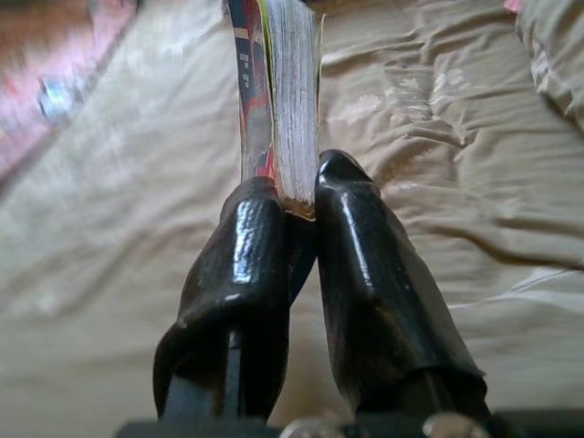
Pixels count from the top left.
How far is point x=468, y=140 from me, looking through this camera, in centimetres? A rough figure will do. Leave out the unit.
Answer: 43
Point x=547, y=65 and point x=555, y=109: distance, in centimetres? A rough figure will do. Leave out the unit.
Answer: 5
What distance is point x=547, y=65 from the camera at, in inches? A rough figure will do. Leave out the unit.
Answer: 16
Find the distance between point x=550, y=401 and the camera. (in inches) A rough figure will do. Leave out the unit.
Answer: 10
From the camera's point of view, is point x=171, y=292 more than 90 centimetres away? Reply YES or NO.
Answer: NO
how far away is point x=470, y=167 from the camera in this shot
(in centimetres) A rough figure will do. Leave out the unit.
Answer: 40
